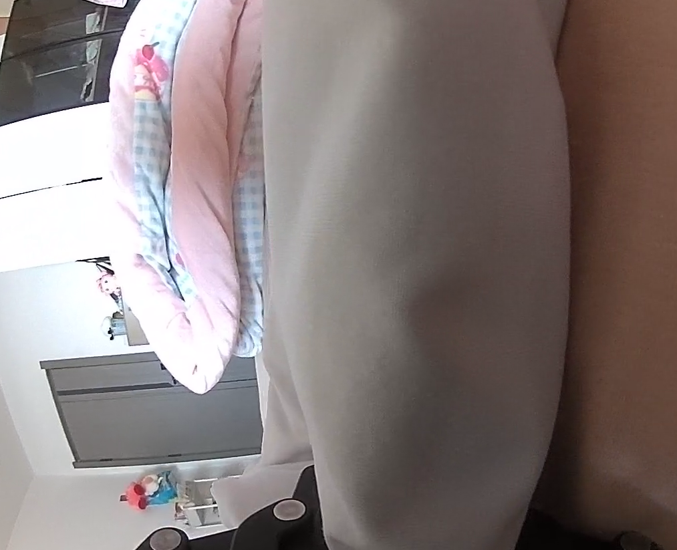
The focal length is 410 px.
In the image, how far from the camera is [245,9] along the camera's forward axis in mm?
630

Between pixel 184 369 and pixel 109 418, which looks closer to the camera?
pixel 184 369

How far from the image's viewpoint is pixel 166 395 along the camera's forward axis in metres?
2.554

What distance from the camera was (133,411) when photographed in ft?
8.248

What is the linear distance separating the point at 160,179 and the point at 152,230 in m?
0.101

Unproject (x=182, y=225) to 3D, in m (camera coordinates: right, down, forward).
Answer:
(-0.296, -0.098, 0.736)

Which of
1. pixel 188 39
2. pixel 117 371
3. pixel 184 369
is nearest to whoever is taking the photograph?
pixel 188 39

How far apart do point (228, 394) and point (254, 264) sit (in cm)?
203.2

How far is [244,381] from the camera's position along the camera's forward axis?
2.657m

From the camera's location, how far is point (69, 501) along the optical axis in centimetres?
216.4

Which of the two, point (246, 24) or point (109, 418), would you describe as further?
point (109, 418)

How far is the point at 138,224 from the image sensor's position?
0.755 meters

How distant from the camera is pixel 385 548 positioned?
2.40 inches

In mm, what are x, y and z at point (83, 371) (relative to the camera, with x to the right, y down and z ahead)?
(-1768, 587, 2372)

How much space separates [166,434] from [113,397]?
0.460m

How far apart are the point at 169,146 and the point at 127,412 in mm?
2399

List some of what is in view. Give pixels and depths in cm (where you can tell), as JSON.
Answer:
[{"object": "grey door", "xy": [160, 416], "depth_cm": 257.0}, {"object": "light grey garment", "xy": [421, 215]}]

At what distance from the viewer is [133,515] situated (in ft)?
7.069
